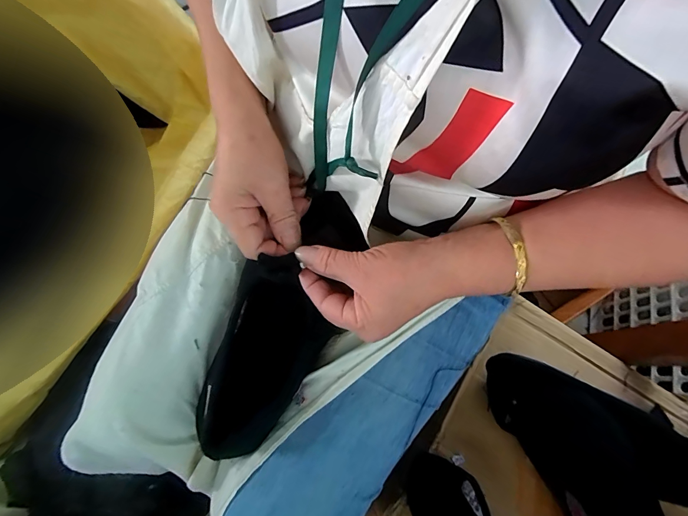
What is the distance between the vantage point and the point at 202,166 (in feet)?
2.00

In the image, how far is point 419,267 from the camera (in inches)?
9.85

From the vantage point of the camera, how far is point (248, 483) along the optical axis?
305mm

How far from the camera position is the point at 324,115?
0.759 feet

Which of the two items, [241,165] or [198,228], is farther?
[198,228]

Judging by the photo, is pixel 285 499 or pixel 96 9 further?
pixel 96 9

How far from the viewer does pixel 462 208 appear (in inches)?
10.86

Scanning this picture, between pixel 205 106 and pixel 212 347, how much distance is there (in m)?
0.64

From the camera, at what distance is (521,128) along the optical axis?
171 mm

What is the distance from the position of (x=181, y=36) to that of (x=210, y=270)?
0.51 m

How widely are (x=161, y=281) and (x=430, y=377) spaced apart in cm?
26.7

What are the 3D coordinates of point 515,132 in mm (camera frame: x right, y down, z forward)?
(82, -60, 173)

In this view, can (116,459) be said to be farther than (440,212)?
Yes

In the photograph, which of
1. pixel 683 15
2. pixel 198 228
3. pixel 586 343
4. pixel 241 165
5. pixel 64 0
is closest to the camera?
pixel 683 15

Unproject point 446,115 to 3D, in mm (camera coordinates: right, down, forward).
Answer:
(53, -74, 188)

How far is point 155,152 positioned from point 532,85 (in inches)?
30.92

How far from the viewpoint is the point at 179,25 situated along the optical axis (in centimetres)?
62.1

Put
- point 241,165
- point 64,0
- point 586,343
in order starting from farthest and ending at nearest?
point 64,0, point 586,343, point 241,165

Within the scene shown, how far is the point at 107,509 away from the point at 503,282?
60.5cm

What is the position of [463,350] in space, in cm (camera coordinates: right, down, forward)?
(11.9, 9.2, 36.1)

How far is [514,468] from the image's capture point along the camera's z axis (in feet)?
1.43

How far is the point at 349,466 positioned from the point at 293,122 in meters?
0.29

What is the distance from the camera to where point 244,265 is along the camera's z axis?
1.146ft
